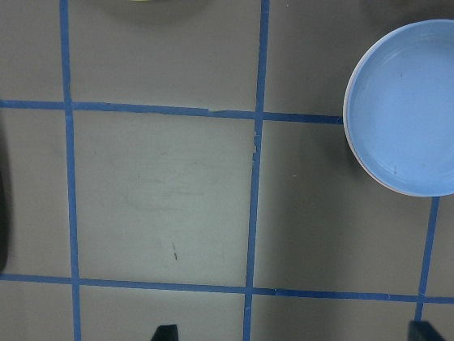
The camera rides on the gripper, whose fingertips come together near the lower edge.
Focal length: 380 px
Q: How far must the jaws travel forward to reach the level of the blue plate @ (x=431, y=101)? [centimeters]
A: 32.1
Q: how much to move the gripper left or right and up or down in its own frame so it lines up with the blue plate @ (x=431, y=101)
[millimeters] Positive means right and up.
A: 199, 142
